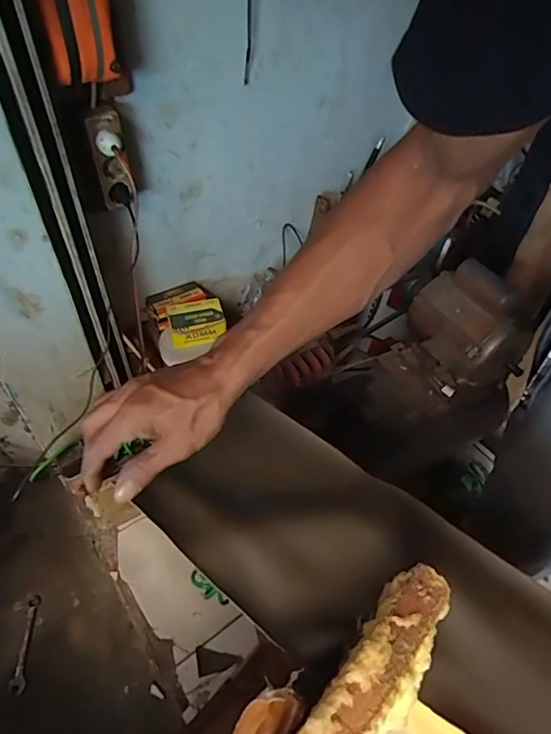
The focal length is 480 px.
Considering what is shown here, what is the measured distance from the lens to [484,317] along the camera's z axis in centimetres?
79.5

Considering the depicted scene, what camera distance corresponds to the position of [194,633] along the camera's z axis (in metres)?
0.93

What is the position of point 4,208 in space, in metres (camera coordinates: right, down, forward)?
(-0.356, -0.208, 0.634)

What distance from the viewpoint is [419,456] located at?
3.150 feet

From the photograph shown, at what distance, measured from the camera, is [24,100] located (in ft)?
1.92

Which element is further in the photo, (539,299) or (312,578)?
(539,299)

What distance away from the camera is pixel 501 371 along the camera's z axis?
84.3 cm

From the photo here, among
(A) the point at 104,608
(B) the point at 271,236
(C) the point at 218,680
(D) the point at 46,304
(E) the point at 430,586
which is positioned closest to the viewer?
(E) the point at 430,586

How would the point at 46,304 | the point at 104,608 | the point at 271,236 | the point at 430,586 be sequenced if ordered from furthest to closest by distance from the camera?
1. the point at 271,236
2. the point at 104,608
3. the point at 46,304
4. the point at 430,586

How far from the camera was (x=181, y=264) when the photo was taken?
3.518ft

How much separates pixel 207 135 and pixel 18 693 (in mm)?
1063

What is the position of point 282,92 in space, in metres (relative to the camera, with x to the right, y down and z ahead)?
(0.014, -0.538, 0.948)

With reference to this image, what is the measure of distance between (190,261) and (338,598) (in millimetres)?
858

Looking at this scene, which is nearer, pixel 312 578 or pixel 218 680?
pixel 312 578

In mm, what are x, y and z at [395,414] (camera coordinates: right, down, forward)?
(230, 91, 925)

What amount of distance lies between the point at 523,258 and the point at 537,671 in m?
0.82

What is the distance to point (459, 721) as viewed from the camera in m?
0.31

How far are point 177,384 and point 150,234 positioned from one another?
678 millimetres

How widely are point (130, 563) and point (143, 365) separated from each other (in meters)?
0.41

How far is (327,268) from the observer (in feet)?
1.25

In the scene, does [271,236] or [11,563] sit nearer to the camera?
[11,563]

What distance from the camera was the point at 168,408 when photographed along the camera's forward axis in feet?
1.23

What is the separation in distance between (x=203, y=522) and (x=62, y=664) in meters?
0.75
